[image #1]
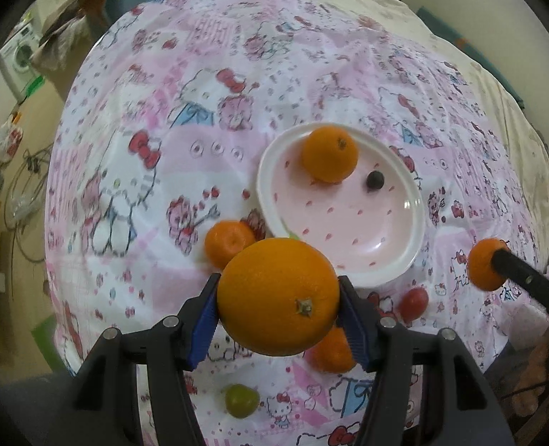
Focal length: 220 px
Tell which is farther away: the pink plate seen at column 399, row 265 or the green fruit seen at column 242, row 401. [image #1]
The pink plate.
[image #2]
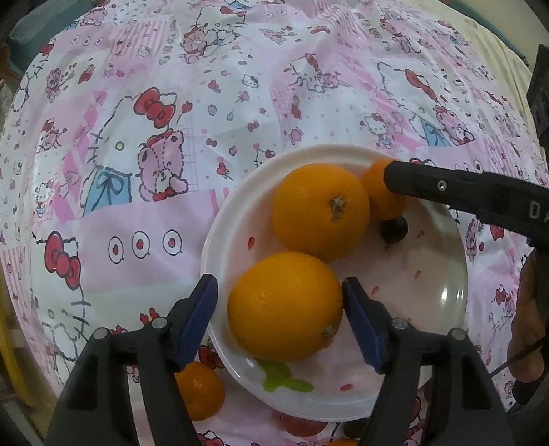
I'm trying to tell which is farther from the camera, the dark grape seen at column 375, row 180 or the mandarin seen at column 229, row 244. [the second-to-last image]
The dark grape.
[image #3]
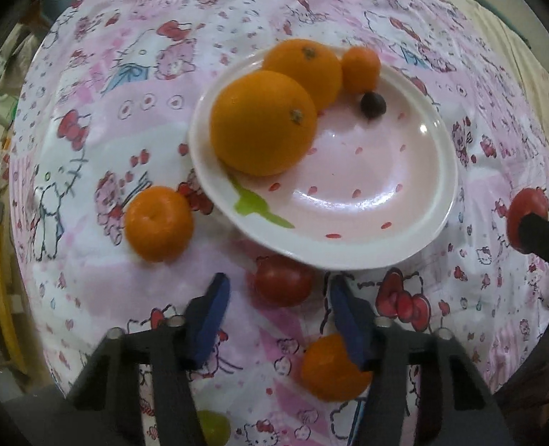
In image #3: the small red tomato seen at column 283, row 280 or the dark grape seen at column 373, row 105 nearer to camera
The small red tomato.
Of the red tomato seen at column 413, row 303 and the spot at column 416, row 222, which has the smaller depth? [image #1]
The red tomato seen at column 413, row 303.
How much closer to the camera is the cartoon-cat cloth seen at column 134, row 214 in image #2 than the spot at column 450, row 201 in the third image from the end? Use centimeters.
13.6 cm.
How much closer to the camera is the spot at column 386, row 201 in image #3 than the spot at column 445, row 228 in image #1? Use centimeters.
11.9 cm.
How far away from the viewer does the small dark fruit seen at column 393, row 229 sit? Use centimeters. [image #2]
15.1 cm.
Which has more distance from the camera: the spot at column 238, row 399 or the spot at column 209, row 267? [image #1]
The spot at column 209, row 267.
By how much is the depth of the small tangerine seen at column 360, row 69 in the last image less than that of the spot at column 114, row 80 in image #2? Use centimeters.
4.1 cm.
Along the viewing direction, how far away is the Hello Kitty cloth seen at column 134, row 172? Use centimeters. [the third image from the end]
18.4 cm.
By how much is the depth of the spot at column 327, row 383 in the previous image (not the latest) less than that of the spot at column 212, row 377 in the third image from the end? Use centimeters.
3.2 cm.
